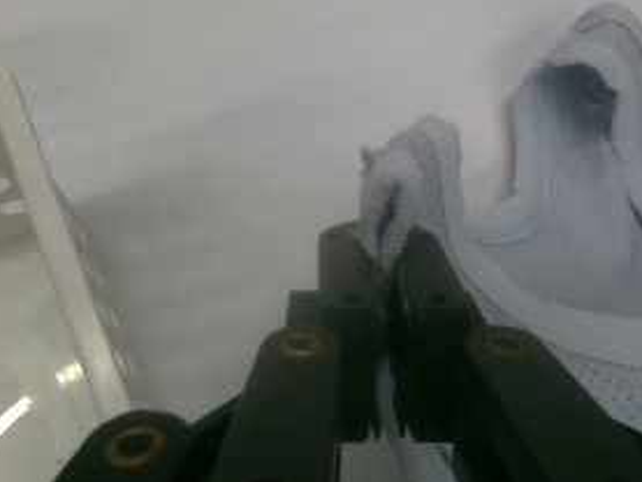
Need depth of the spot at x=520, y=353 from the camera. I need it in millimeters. 70 mm.
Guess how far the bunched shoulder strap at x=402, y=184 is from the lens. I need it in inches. 3.9 in.
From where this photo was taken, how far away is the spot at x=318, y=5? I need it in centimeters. 22.6 cm.
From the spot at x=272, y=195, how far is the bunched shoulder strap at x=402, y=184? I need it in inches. 4.1 in.
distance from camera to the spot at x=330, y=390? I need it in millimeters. 64 mm.
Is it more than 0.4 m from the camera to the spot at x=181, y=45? No.
